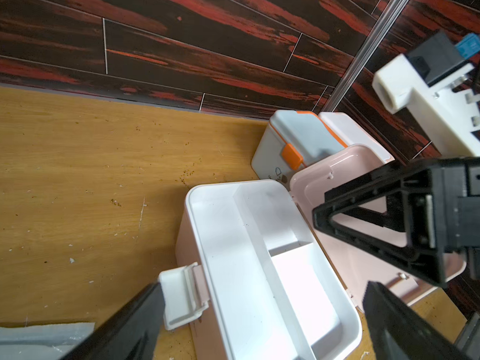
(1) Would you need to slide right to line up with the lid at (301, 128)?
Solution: Yes.
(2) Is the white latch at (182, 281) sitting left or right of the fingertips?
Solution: left
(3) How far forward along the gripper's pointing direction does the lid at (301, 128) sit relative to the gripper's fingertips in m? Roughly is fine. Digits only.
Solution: 0.37
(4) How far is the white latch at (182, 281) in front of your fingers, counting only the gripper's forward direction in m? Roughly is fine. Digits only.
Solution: 0.08
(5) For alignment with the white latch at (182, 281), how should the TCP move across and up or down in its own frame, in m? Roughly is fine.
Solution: left 0.07 and down 0.09
